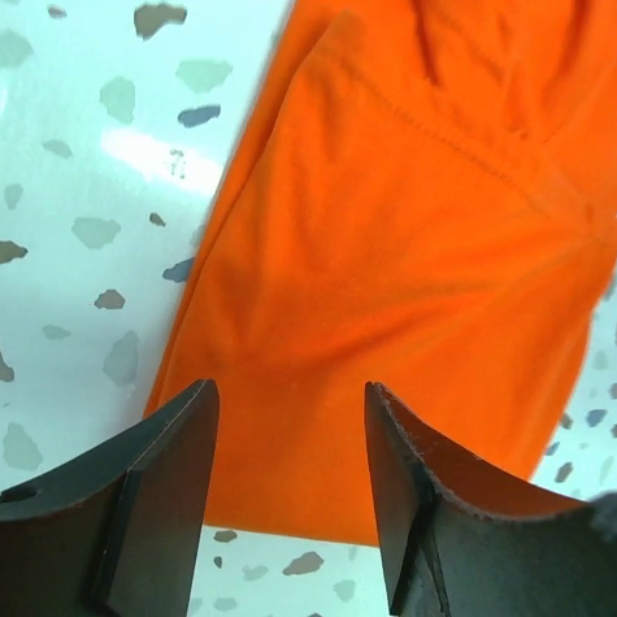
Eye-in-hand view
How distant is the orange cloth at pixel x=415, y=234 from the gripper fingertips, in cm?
10.1 cm.
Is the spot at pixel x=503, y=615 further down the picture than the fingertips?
Yes.
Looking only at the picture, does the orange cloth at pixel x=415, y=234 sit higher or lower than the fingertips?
Higher.
